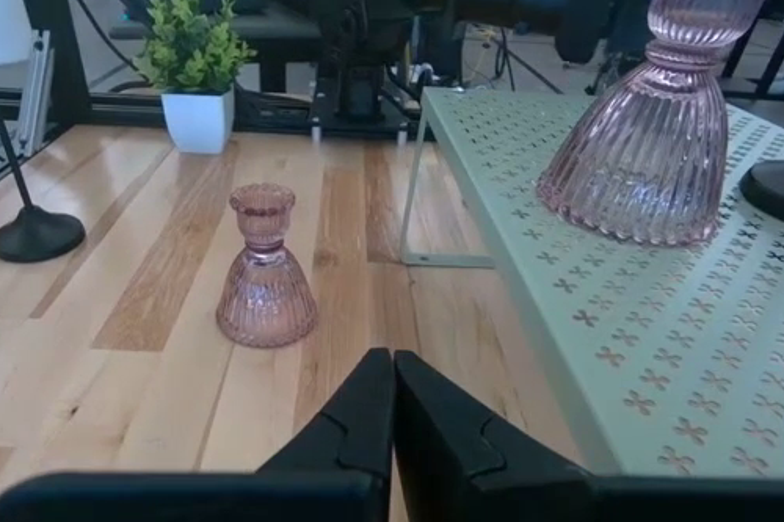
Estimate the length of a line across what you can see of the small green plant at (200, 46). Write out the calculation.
Real size ≈ 10.0 cm
Opposite edges: (146, 46), (246, 46)
Size in the image = 246 - 146 = 100 px
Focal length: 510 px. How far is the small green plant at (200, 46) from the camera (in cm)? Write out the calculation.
Distance = focal length * real size / size in the image = 510 * 10.0 / 100 = 51.0 cm
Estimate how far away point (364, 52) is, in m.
0.598
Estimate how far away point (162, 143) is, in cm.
59.4
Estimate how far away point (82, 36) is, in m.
0.610
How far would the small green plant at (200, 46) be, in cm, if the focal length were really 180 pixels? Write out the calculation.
Distance = focal length * real size / size in the image = 180 * 10.0 / 100 = 18.0 cm
